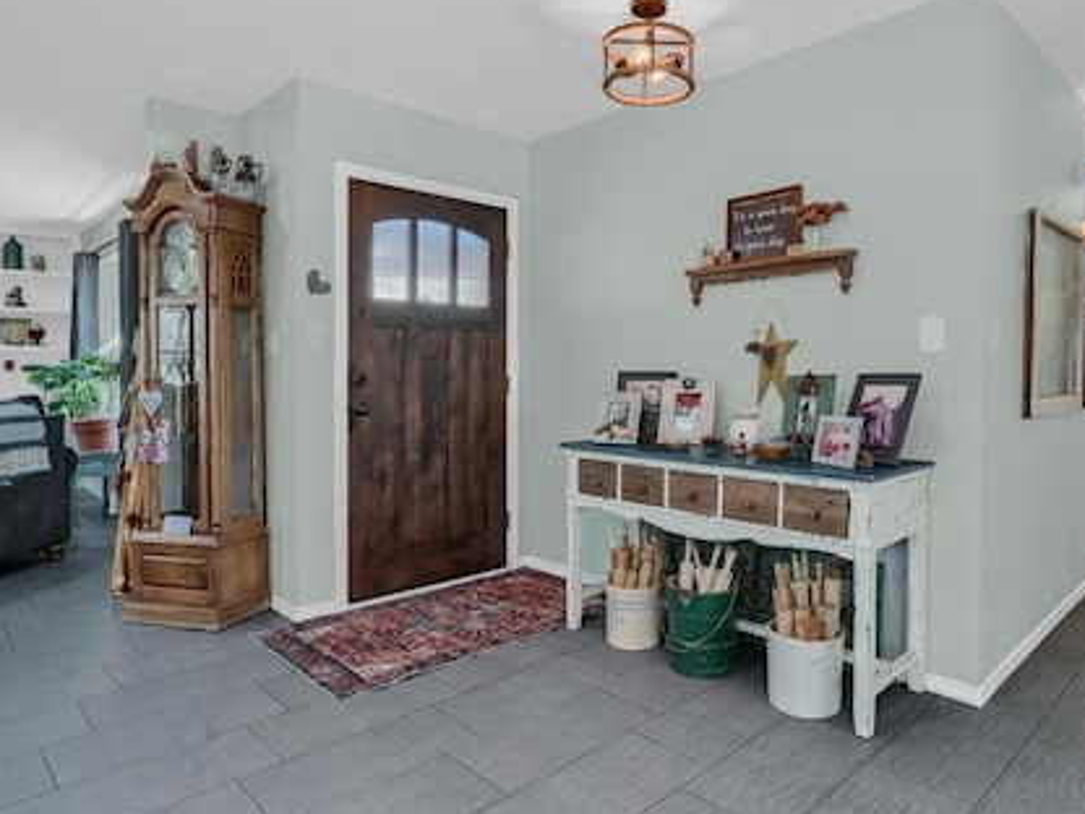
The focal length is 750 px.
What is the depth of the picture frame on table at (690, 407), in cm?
328.7
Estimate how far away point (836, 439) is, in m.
2.59
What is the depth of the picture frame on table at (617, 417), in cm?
342.4
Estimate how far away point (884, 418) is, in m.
2.69
